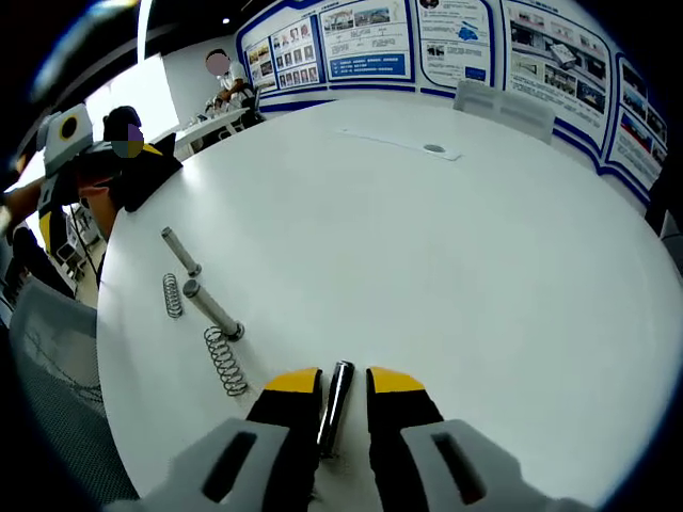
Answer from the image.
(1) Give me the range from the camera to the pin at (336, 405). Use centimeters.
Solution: 10.2 cm
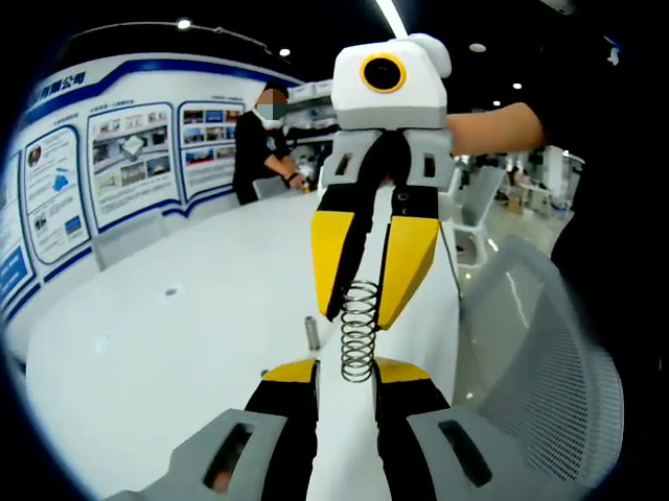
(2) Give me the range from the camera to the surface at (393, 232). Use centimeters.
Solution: 8.8 cm
